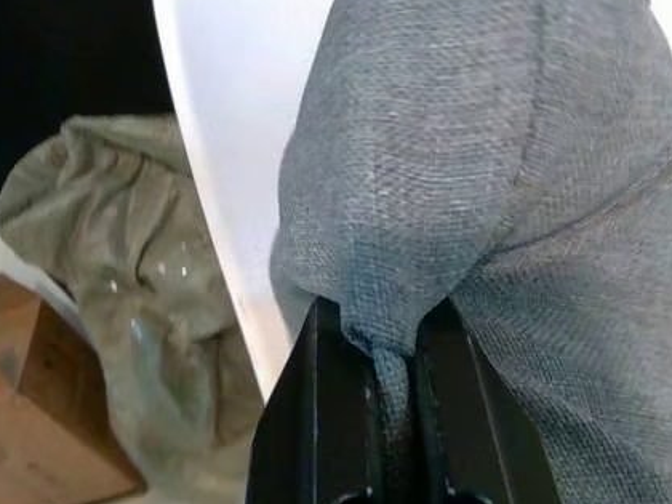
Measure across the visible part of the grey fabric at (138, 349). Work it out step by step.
Actual size: about 49.3 cm
Edges: (68, 121), (184, 497)
Size in pixels = sqrt((184 - 68)^2 + (497 - 121)^2) = 393 px
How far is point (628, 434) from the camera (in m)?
0.096
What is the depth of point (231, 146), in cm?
64.7
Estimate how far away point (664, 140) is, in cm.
11.7
